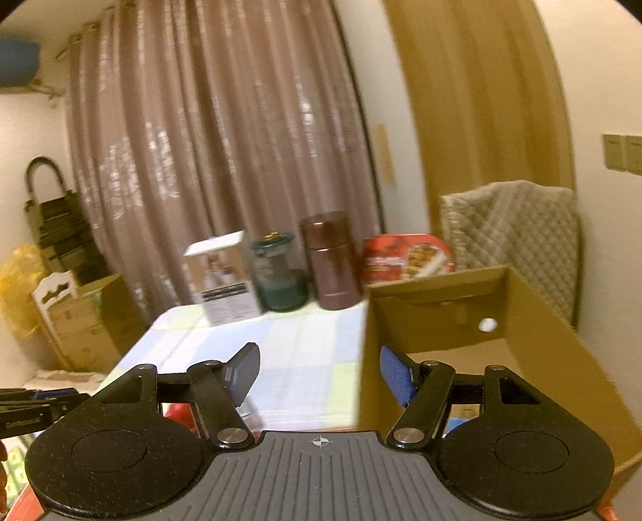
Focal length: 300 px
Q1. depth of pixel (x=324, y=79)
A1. 1.30 meters

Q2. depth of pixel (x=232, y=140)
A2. 1.39 meters

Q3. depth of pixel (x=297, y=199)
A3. 1.50 meters

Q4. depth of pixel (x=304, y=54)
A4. 1.22 meters

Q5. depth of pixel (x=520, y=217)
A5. 0.61 meters

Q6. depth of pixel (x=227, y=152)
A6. 1.40 meters

